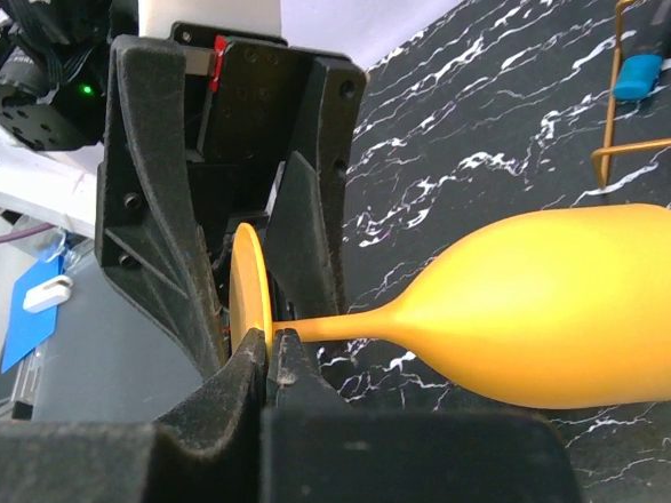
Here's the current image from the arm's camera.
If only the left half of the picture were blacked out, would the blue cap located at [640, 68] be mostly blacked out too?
no
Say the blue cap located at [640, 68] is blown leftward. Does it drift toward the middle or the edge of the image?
the middle
